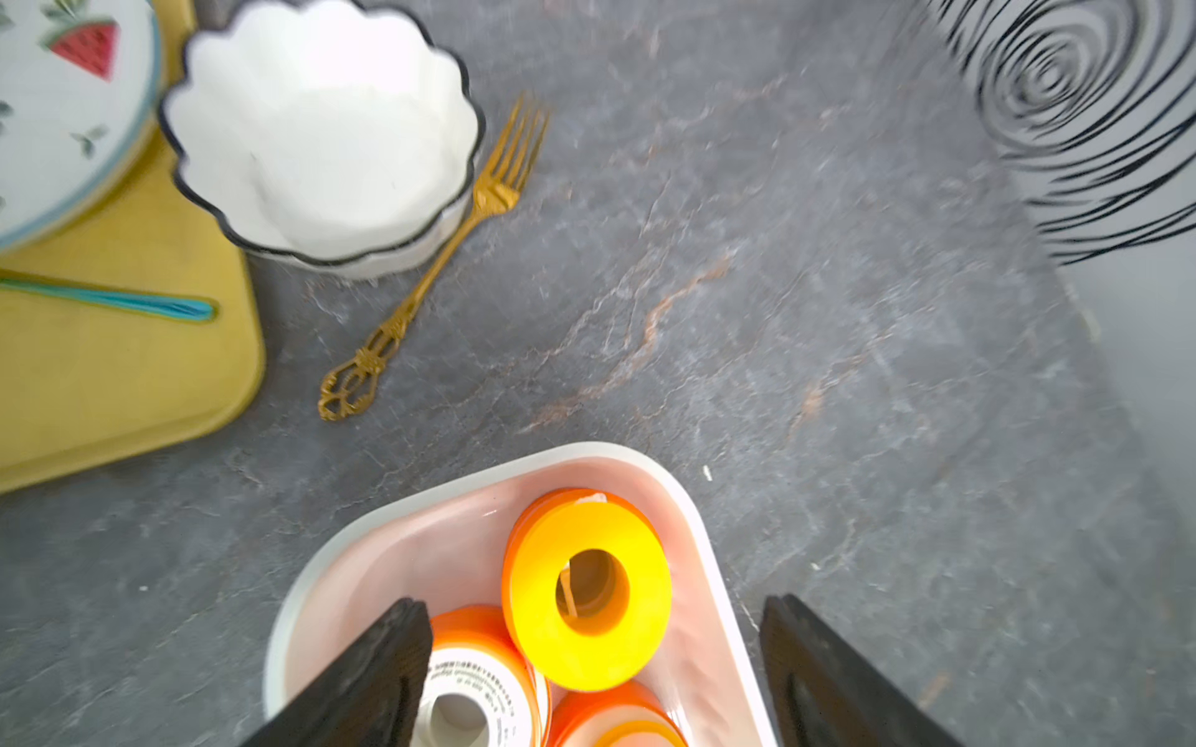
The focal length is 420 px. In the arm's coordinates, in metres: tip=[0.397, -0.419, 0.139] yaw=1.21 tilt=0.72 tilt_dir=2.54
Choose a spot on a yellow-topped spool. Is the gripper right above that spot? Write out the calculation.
Yellow-topped spool: pixel (537, 621)
Spot straight below the gripper: (561, 564)
Gap right in the picture ~ -0.008 m
Gap up in the picture ~ -0.018 m
Picture right, in the arm's axes = (cos(yaw), sin(yaw)) = (cos(1.21), sin(1.21)) = (0.353, 0.936)
Picture up, in the arm's axes = (-sin(yaw), cos(yaw)) = (-0.936, 0.353)
Move = gap right * picture right + gap up * picture up = -0.008 * (0.353, 0.936) + (-0.018) * (-0.936, 0.353) = (0.014, -0.014) m
New position = tip + move = (0.397, -0.419) + (0.014, -0.014) = (0.411, -0.433) m
Length of the move = sqrt(0.014**2 + (-0.014)**2) = 0.01980 m
Lined up (within 0.02 m)? 0.01980 < 0.02, so yes
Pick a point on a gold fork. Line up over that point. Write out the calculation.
Gold fork: pixel (440, 259)
Spot straight below the gripper: (561, 564)
Gap right in the picture ~ -0.062 m
Gap up in the picture ~ 0.142 m
Picture right, in the arm's axes = (cos(yaw), sin(yaw)) = (cos(1.21), sin(1.21)) = (0.353, 0.936)
Picture up, in the arm's axes = (-sin(yaw), cos(yaw)) = (-0.936, 0.353)
Move = gap right * picture right + gap up * picture up = -0.062 * (0.353, 0.936) + 0.142 * (-0.936, 0.353) = (-0.155, -0.008) m
New position = tip + move = (0.397, -0.419) + (-0.155, -0.008) = (0.242, -0.427) m
Length of the move = sqrt((-0.155)**2 + (-0.008)**2) = 0.155 m
Lined up before moving (within 0.02 m)? 0.155 >= 0.02, so no
